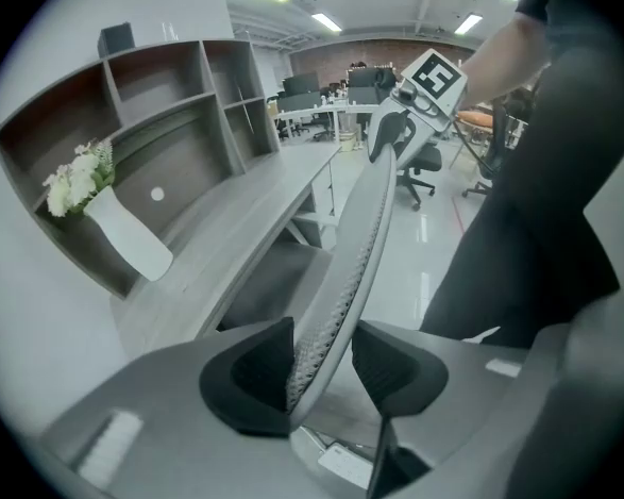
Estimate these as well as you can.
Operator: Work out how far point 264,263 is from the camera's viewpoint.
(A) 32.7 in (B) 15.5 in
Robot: A
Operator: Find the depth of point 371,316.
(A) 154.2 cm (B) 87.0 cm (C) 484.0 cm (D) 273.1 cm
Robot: B
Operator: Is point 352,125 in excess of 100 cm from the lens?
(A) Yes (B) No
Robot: A
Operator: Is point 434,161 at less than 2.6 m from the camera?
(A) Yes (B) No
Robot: A
